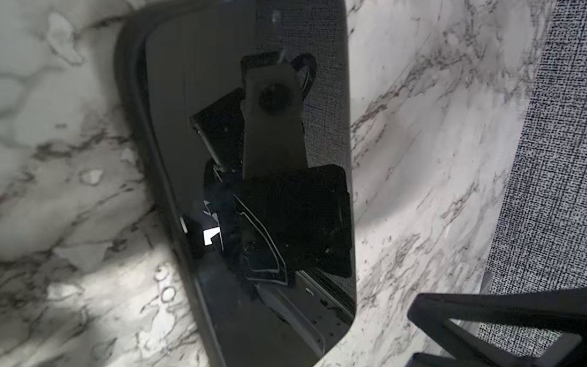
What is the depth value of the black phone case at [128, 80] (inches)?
3.0 inches.

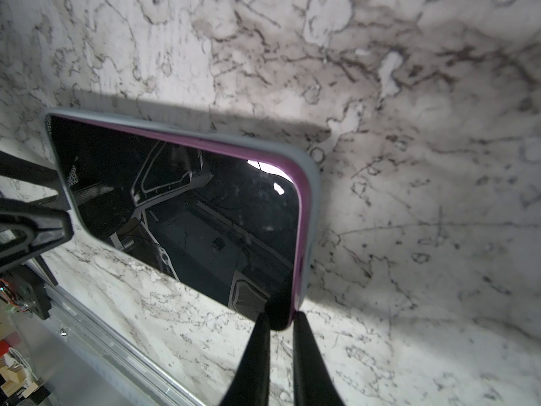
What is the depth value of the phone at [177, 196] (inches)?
4.0 inches.

